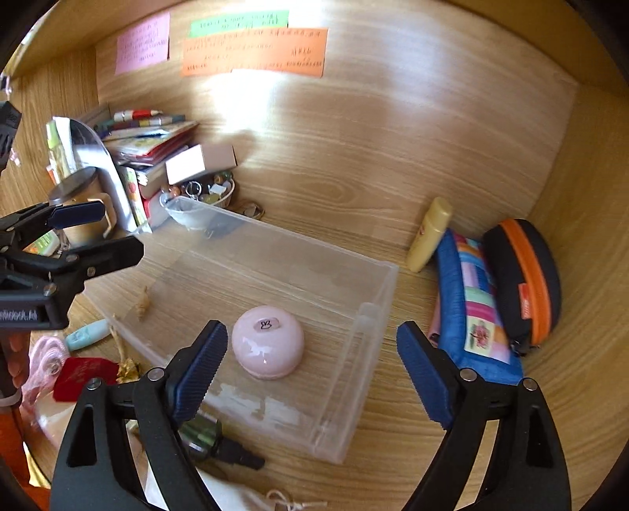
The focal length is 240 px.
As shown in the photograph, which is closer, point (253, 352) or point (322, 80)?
point (253, 352)

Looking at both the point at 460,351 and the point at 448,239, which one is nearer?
the point at 460,351

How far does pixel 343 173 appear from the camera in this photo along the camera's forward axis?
0.30m

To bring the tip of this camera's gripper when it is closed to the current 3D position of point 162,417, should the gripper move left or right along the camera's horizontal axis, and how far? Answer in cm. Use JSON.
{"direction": "left", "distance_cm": 4.3}

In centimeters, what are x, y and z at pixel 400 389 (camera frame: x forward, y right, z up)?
(20.1, 8.7, -12.4)

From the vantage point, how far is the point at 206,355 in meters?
0.08

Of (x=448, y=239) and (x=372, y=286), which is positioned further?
(x=448, y=239)

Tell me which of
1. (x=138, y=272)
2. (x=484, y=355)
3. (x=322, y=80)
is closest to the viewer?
(x=484, y=355)

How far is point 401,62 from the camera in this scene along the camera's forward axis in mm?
183

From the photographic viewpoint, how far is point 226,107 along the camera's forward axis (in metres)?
0.27

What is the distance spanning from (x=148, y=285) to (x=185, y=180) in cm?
14.4

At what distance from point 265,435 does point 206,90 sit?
409mm

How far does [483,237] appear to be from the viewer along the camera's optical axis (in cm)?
25.8

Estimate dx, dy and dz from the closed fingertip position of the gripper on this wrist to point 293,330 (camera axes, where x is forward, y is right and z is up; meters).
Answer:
(0.062, -0.015, -0.019)

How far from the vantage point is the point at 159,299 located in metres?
0.24

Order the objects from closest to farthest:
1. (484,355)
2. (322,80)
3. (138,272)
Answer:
(484,355)
(322,80)
(138,272)

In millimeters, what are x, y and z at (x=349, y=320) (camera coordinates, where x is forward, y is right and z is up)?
(251, 41, -63)

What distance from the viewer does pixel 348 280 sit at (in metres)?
0.24

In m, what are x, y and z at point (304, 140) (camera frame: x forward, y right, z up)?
(0.283, -0.008, 0.153)

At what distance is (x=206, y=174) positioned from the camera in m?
0.29

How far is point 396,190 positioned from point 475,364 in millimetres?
228

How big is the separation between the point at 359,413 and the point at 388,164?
26.9 cm

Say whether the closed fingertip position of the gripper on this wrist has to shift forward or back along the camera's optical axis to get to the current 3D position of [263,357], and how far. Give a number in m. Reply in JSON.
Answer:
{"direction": "forward", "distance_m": 0.047}

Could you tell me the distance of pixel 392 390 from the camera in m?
0.20

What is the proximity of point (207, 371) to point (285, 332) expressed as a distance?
4.26 inches

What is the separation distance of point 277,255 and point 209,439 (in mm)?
186

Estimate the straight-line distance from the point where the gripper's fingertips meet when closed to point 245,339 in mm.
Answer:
79
